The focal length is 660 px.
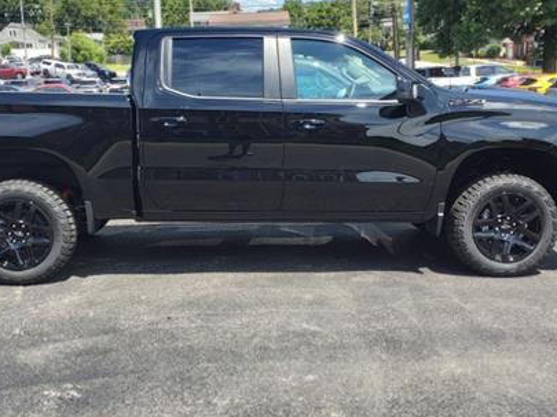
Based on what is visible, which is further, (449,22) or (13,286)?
(449,22)

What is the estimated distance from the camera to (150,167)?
16.0ft

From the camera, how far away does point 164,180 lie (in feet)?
16.1

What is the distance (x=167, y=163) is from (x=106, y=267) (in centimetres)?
127

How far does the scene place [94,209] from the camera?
16.4 ft

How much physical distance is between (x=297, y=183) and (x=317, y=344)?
1423 millimetres

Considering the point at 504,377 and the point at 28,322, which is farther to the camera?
the point at 28,322

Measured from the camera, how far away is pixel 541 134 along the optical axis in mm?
5023

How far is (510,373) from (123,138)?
3.03 meters

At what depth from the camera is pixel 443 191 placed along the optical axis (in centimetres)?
509

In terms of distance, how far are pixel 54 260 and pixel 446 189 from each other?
305 centimetres

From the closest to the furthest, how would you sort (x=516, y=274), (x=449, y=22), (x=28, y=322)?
(x=28, y=322) → (x=516, y=274) → (x=449, y=22)

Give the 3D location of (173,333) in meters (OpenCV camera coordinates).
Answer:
(-0.65, 0.78, 4.12)

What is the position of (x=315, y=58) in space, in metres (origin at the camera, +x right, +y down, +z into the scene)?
(0.28, -1.13, 4.98)

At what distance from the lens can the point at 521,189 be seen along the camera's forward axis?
16.6 ft

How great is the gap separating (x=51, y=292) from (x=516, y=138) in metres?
3.67

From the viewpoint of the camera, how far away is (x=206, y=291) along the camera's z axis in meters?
4.91

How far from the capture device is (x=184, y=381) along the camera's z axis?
349 cm

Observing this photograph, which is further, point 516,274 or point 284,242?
point 284,242

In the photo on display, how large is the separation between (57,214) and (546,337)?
348cm

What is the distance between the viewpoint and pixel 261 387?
342cm

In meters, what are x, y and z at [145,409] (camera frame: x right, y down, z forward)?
(-0.65, 0.98, 3.22)

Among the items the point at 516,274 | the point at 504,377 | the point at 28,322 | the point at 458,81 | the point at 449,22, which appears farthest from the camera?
the point at 449,22
